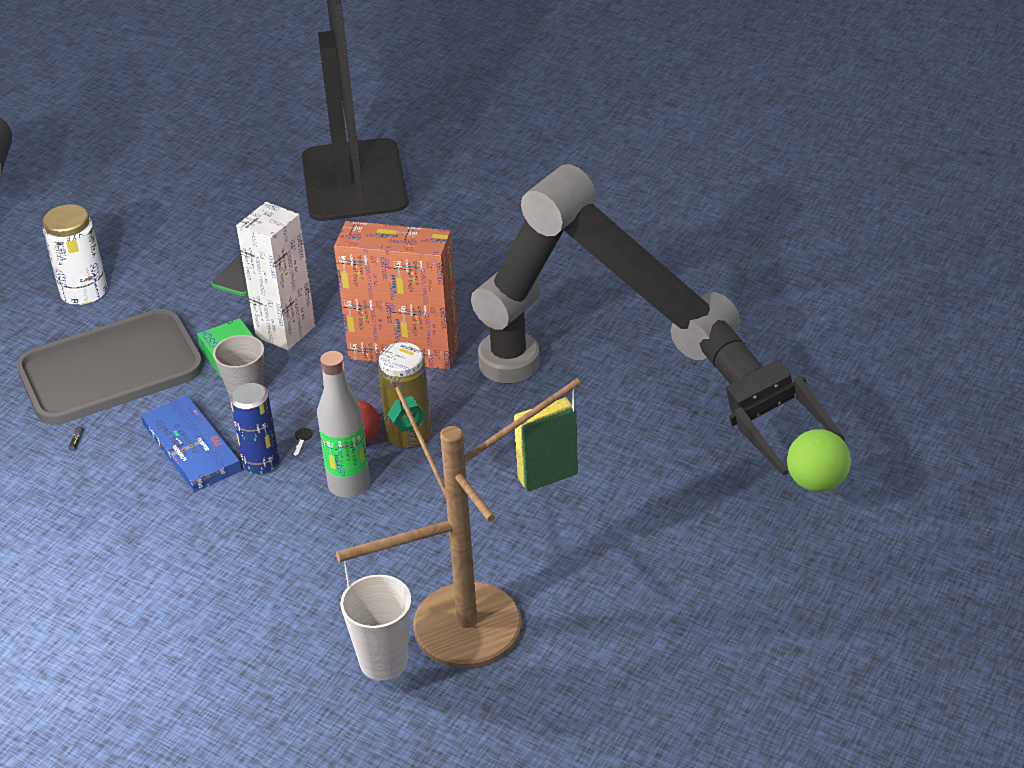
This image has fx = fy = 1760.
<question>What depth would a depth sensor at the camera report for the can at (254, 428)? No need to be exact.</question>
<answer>244 centimeters</answer>
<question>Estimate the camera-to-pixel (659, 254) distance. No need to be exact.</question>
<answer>286 centimeters</answer>
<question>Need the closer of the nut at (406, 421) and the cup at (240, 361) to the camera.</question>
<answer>the nut</answer>
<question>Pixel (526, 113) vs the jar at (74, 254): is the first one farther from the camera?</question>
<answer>yes</answer>
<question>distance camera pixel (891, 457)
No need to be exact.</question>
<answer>248 centimeters</answer>
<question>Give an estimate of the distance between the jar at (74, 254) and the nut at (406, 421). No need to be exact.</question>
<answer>77 centimeters</answer>
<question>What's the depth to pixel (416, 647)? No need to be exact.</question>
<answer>225 centimeters</answer>
